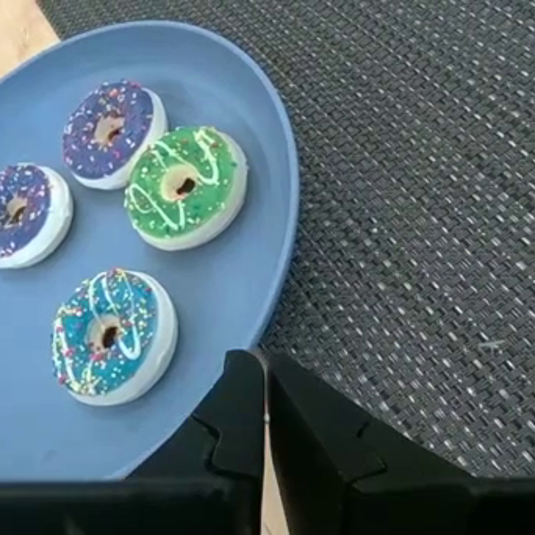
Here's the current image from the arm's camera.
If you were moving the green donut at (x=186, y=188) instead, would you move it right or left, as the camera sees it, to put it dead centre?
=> right
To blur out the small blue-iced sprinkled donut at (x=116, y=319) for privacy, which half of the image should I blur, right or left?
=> left
